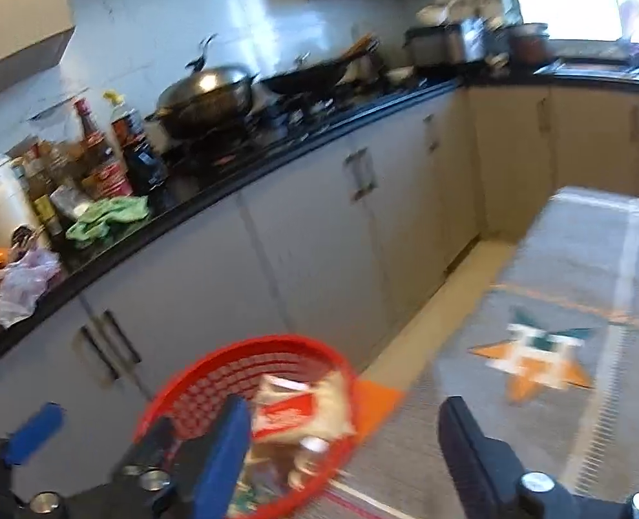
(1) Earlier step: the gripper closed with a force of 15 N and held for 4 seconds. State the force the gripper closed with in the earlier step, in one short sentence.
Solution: The gripper closed with a force of 15 N.
(2) How far is the spot at pixel x=114, y=265 from me, looking through this camera (inches)? A rough figure will do.
Solution: It's roughly 26 inches from the lens.
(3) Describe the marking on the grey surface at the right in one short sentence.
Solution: It has a star design in orange and dark green with white lettering across it.
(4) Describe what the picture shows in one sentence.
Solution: A tilted view of a kitchen shows a dark countertop with pots, a pan and bottles above light cabinets, a red basket holding packages, a grey surface with a star design, and black and blue gripper parts along the bottom edge.
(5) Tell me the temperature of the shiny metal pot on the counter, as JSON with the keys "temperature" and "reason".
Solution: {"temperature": null, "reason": "The pot's temperature can't be told from a photo."}
